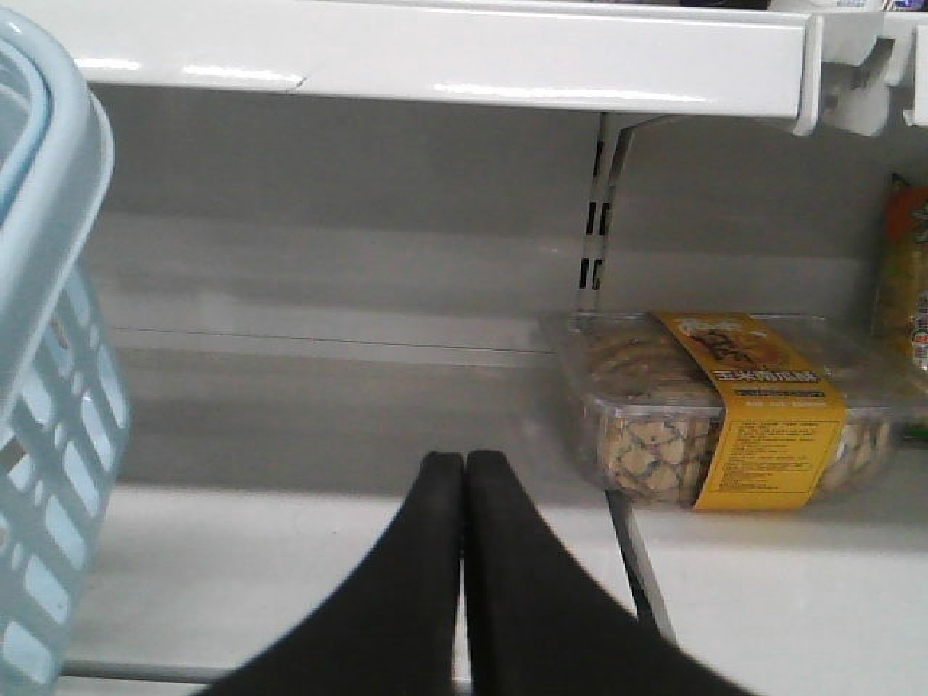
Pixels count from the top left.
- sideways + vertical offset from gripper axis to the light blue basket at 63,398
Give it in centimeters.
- 12.0 cm to the left, then 2.6 cm down.
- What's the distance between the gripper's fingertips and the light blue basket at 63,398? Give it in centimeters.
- Approximately 15.4 cm.
